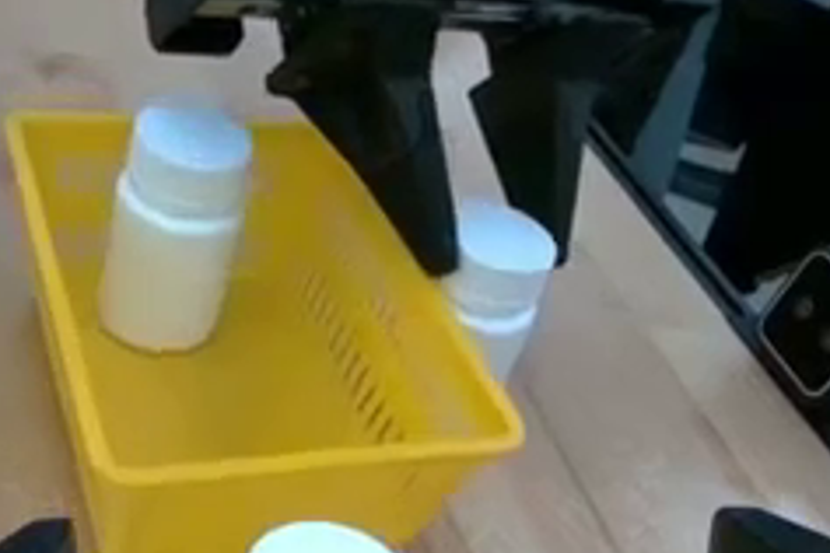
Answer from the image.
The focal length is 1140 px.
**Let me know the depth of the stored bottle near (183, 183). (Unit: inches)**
The camera is 13.1 in from the stored bottle near (183, 183).

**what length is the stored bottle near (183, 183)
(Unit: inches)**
It comes to about 3.1 in.

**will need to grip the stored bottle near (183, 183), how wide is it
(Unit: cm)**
It's about 3.8 cm across.

